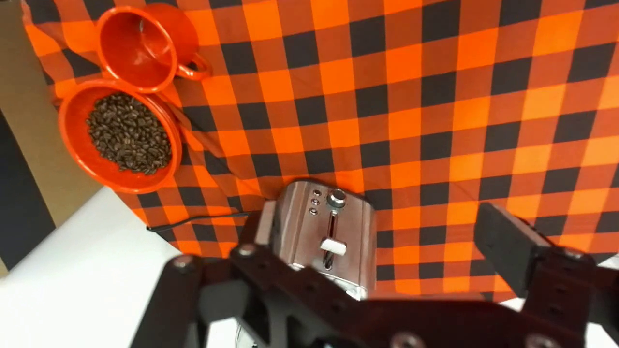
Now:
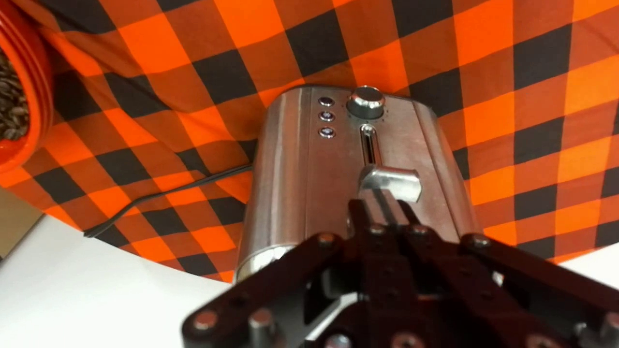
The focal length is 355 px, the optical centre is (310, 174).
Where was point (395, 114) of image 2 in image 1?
[350, 207]
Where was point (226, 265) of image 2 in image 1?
hidden
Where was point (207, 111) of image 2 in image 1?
[252, 180]
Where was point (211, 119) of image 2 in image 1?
[253, 184]
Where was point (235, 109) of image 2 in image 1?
[267, 181]
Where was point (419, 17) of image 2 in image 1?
[373, 161]
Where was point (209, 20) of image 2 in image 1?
[266, 138]
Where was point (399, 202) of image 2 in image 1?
[333, 256]
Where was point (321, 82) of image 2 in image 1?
[317, 179]
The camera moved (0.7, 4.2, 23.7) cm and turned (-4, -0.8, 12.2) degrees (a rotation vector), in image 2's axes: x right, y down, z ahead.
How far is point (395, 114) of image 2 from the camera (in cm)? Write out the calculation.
In image 1: (350, 207)
Lens distortion: small
Without the rotation = (350, 207) rotated by (4, 0.8, -12.2) degrees = (358, 173)
Shift in y = 173 - 114 = 59 px
Pixels from centre = 173 - 174 = -1 px
Depth = (focal length * move down - pixels from centre * move ahead) / shift = (355 * 4.2 - (-1) * 23.7) / 59 = (1491 - (-23.7)) / 59 = 1514.7 / 59 = 25.7 cm
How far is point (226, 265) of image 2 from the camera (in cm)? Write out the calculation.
In image 1: hidden, so can't triangulate
Estimated depth ≈ 44.3 cm
